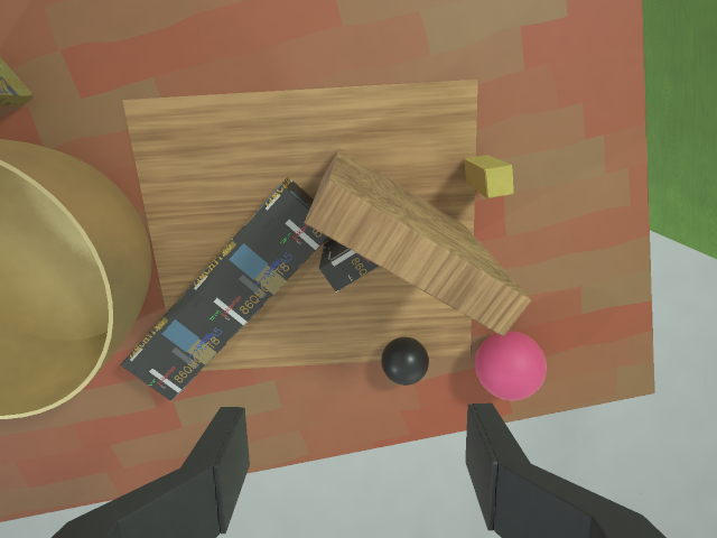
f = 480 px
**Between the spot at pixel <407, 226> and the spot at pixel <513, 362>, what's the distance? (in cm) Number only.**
21.0

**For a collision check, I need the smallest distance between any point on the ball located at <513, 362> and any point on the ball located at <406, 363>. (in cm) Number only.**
4.1

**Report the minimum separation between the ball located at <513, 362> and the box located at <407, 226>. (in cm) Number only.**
8.3

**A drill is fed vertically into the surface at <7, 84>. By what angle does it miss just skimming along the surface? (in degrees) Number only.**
0

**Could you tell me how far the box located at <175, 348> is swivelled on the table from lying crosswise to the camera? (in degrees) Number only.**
47

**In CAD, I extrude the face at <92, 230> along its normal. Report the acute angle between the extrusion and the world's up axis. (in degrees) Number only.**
90

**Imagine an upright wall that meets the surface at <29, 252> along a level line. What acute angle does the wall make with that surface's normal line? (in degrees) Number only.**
0

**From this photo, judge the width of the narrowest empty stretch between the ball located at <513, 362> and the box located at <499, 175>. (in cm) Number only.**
13.0

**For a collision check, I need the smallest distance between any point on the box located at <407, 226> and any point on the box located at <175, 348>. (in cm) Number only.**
2.1

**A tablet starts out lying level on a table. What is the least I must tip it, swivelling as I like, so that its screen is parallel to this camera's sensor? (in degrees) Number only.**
19

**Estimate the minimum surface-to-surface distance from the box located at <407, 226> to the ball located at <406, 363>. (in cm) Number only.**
8.4

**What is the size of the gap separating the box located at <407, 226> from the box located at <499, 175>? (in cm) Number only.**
3.0

